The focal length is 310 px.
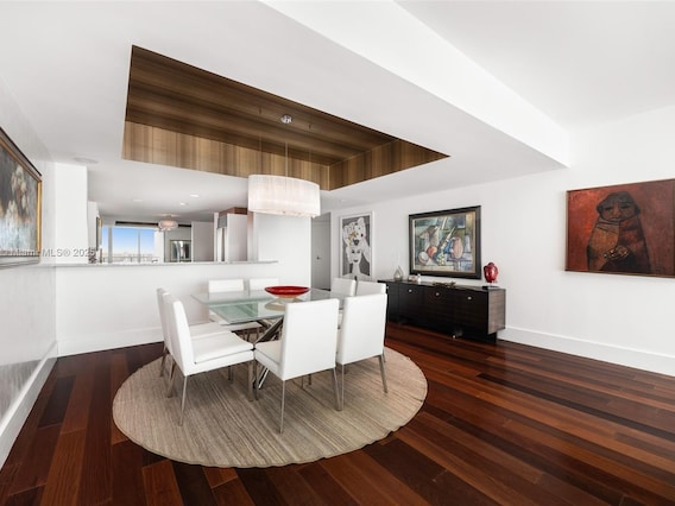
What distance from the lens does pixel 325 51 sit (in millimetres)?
1514

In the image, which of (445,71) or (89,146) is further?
(89,146)

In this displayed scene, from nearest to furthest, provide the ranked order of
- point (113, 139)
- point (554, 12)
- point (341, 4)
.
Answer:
1. point (341, 4)
2. point (554, 12)
3. point (113, 139)

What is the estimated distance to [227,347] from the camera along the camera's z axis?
233 cm

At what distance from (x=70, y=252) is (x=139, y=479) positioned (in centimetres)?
297

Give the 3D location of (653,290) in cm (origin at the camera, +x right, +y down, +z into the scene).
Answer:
(315, 38, 323)

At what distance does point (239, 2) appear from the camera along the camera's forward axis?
3.92ft

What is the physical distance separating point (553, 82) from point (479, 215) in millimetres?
2145

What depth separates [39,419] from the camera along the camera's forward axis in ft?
6.72

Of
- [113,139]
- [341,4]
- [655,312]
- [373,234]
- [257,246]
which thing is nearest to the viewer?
[341,4]

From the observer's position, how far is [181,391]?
256 centimetres

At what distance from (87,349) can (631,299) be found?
601 centimetres

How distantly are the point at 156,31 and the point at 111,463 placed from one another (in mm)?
2270

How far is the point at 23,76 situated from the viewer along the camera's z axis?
5.49 ft

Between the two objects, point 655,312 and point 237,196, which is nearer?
point 655,312

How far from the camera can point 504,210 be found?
4334mm

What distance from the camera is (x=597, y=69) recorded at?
8.04 ft

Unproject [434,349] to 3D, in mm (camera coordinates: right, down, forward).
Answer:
(1180, 1195, 3835)

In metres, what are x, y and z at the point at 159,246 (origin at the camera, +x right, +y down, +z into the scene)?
(-5.86, -0.21, 9.76)

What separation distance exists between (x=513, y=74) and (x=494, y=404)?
260 cm

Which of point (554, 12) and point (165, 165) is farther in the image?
point (165, 165)

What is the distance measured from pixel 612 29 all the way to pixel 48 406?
4705 mm

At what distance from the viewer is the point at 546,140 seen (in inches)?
129
